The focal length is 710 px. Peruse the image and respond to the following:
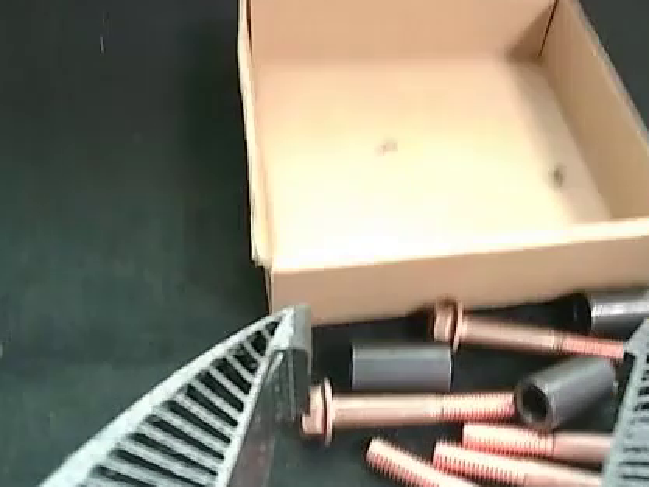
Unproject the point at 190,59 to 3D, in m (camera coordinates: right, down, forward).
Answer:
(-0.062, -0.085, 0.329)

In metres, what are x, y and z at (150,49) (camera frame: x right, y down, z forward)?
(-0.081, -0.091, 0.331)

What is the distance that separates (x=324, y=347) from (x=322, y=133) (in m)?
0.101

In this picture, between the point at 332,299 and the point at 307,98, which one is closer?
the point at 332,299

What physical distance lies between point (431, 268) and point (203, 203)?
0.099m

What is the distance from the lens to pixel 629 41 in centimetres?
36.9

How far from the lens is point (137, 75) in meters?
0.319

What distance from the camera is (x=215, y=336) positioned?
248mm

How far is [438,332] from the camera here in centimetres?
24.2

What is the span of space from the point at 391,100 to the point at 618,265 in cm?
12.6

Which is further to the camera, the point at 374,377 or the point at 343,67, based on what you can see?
the point at 343,67

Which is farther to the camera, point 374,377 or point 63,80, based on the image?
point 63,80

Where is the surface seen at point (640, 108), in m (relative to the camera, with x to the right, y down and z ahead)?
(0.154, -0.066, 0.337)

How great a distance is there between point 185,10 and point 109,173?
0.361 feet

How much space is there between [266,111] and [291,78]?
0.025 m

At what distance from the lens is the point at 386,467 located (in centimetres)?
22.1

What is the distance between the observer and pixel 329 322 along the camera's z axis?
254 mm

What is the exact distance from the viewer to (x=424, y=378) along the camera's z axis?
0.761 ft

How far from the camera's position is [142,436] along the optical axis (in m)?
0.094

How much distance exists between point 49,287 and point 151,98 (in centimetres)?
10.0

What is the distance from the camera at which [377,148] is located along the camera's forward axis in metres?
0.303
